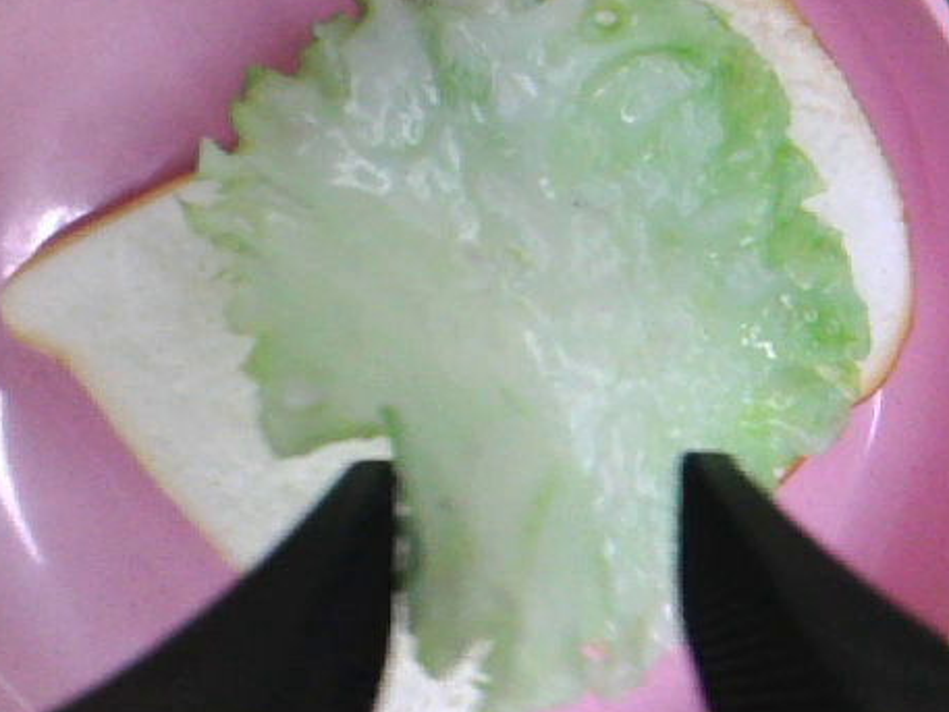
Seen from the gripper's frame, the fingertips reach the lettuce located at (522, 243) by moving 0.00 meters left, 0.02 meters up and 0.05 meters forward.
